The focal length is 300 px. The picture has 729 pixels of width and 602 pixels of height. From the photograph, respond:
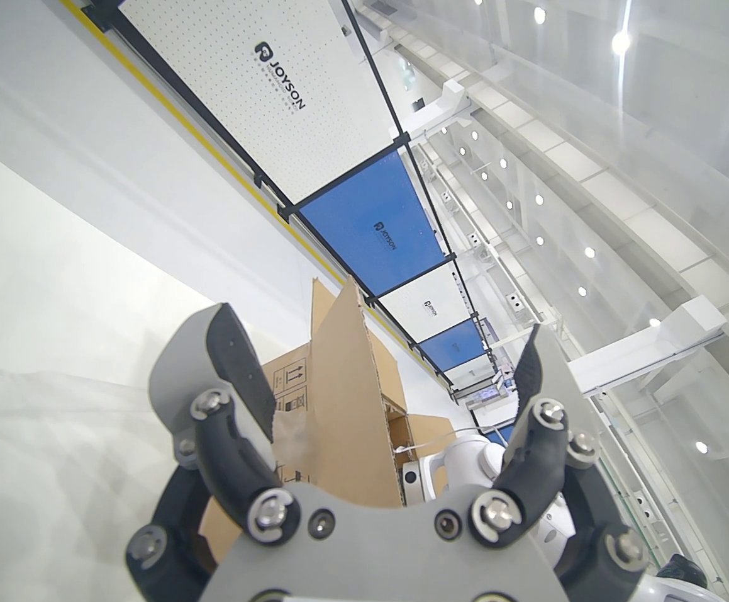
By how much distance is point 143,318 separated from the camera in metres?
0.37

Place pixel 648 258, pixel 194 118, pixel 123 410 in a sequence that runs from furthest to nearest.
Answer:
pixel 648 258, pixel 194 118, pixel 123 410

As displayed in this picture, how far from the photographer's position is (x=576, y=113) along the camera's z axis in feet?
20.80

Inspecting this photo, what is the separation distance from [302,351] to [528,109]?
9637 mm

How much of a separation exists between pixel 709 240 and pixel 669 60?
3.35 m

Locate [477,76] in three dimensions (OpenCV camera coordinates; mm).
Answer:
(3135, -6282, 8172)

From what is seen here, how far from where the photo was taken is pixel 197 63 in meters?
1.72

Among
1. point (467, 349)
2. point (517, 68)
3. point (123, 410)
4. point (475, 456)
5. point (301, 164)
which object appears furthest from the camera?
point (517, 68)

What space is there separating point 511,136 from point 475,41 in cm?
273.3

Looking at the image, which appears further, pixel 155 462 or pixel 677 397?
pixel 677 397

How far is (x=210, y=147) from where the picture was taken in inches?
76.42

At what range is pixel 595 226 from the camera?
6.82m

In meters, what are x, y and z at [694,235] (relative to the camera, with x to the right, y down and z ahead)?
(6.470, -1.322, 5.119)

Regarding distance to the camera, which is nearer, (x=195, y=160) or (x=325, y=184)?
(x=195, y=160)

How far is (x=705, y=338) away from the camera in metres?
4.81

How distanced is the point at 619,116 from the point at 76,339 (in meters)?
8.25

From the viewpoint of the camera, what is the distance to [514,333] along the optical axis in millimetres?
7768

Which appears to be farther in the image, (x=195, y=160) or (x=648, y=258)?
(x=648, y=258)

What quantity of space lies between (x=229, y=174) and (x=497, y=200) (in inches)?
357.08

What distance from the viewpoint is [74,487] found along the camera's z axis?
242 millimetres

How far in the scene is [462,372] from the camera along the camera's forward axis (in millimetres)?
5872

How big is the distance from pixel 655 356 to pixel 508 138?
648.9cm

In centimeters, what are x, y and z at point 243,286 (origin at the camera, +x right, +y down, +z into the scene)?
(-62.7, -7.7, 160.2)
